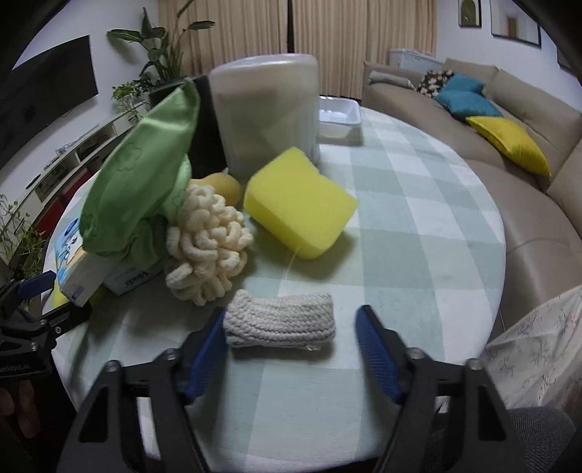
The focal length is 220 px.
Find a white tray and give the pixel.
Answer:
[338,120]

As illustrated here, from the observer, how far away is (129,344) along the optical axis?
0.353ft

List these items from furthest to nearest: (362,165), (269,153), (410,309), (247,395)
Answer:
(362,165) > (269,153) > (410,309) > (247,395)

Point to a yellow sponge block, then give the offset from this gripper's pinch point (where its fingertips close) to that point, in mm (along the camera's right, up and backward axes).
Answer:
[298, 207], offset (3, 63, -2)

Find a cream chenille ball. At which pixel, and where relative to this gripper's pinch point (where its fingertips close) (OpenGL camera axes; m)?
(207, 240), offset (-0.042, 0.042, 0.025)

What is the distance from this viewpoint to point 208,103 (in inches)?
7.01

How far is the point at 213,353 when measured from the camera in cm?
8.6

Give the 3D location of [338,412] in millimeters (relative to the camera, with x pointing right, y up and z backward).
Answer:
(23, -79, -87)

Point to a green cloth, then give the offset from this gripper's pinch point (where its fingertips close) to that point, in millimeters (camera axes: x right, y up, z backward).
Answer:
(142, 171), offset (-66, 71, 53)

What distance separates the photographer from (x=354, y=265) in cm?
14.4

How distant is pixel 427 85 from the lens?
1224mm

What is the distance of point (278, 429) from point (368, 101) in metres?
2.074

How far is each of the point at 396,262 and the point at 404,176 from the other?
131 millimetres

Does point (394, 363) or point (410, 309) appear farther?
point (410, 309)

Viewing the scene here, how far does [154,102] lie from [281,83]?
0.128 meters

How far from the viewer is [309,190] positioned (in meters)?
0.136

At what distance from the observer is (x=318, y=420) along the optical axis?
0.280 ft

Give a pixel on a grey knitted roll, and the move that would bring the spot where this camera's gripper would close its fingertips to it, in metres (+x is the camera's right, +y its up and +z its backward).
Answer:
(280,323), offset (-0.006, 0.003, 0.029)

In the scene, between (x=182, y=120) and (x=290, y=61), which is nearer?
(x=182, y=120)

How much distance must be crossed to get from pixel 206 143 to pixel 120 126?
2087 mm

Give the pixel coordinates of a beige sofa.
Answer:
(485,156)

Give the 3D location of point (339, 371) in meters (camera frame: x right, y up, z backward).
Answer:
(0.025, -0.061, -0.101)

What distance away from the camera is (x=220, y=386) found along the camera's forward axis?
0.317 ft
